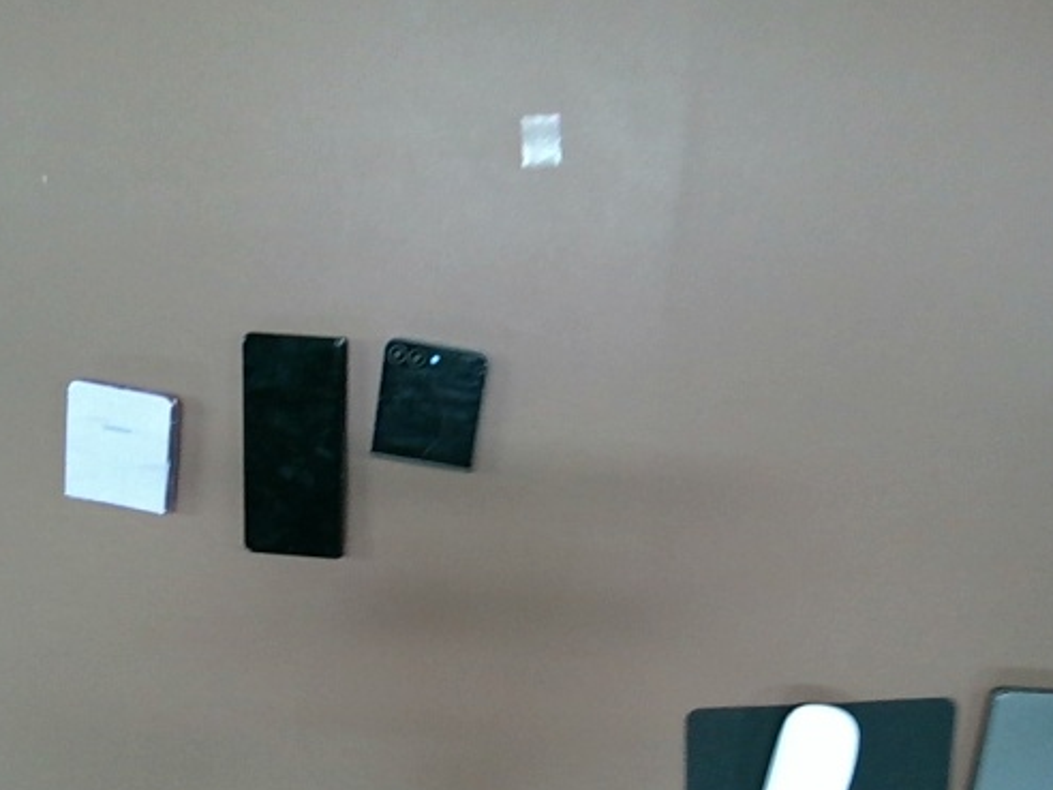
the small black phone @ (x=292, y=373) major axis length: 16 cm
the small black phone @ (x=292, y=373) real width: 7 cm
depth to the small black phone @ (x=292, y=373): 57 cm
